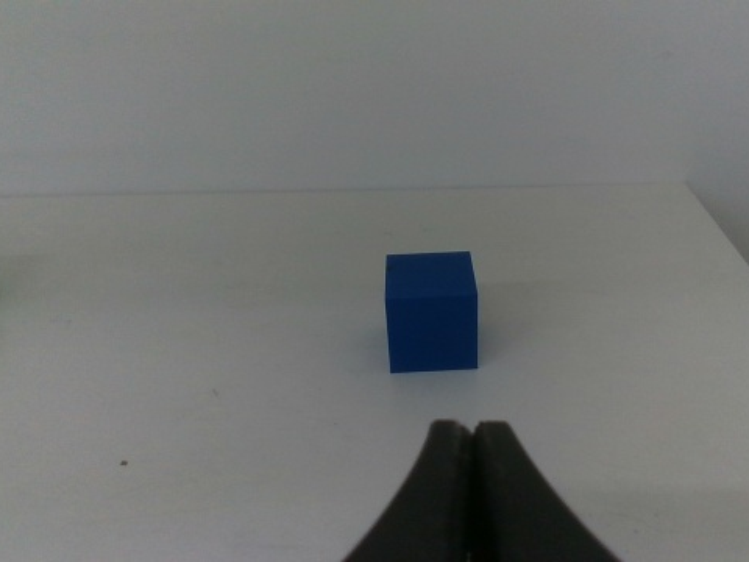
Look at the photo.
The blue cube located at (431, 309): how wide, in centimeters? 4.9
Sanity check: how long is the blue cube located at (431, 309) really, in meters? 0.070
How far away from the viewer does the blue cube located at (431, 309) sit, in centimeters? 38.2
